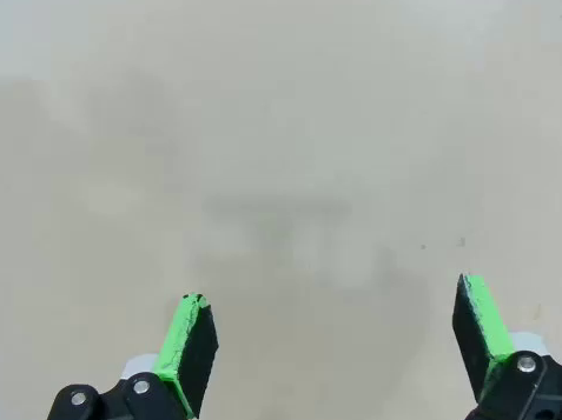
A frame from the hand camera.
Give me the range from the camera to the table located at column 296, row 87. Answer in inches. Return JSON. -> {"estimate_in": 11.2}
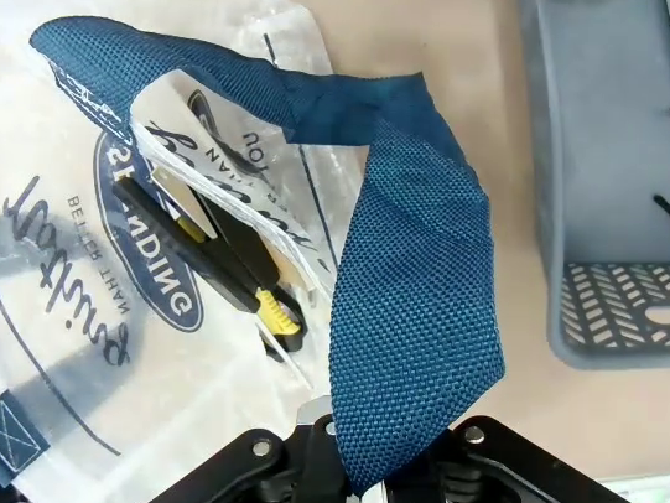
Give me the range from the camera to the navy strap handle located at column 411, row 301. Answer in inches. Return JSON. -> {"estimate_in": 4.2}
